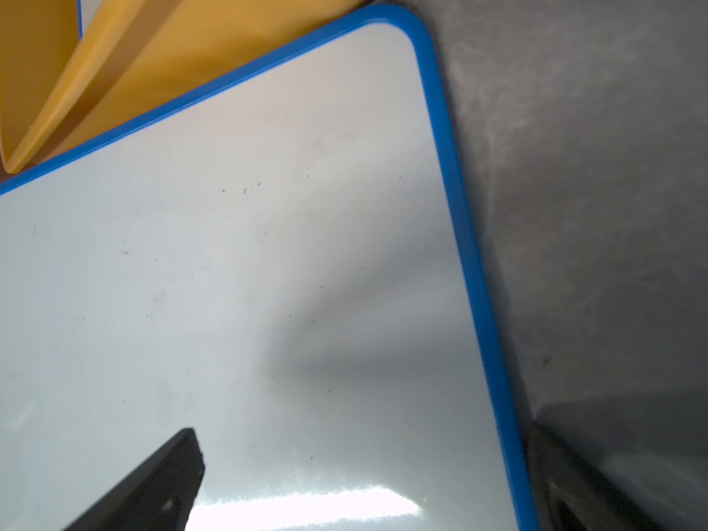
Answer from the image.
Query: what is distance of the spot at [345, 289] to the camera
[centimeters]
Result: Approx. 11.9 cm.
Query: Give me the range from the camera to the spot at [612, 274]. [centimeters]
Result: Approx. 8.1 cm.
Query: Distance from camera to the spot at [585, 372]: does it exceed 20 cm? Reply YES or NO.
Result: NO.
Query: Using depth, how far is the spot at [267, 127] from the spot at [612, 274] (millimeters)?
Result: Approx. 119 mm.
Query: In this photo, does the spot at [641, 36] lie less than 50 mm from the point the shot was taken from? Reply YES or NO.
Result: NO.
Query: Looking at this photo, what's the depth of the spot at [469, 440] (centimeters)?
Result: Approx. 10.8 cm.
